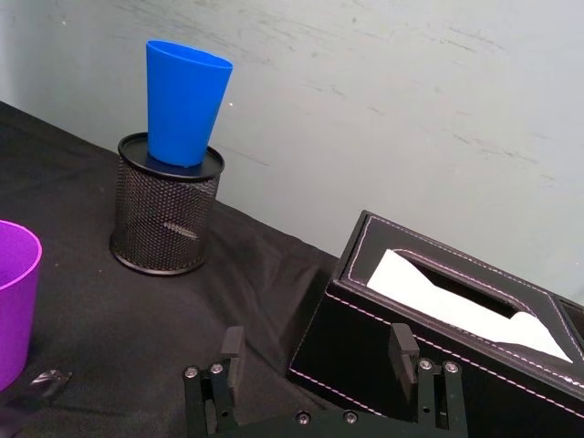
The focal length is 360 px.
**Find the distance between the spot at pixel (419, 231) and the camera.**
70.0 centimeters.

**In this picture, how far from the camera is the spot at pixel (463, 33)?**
55.4 centimeters.

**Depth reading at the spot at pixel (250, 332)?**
28.6 centimeters.

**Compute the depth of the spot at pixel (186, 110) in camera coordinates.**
25.8 centimeters.

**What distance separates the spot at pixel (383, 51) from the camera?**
59.5 centimeters.

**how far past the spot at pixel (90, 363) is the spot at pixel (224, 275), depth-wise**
11.1 centimeters.

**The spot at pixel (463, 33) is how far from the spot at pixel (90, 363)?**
63.9 centimeters.

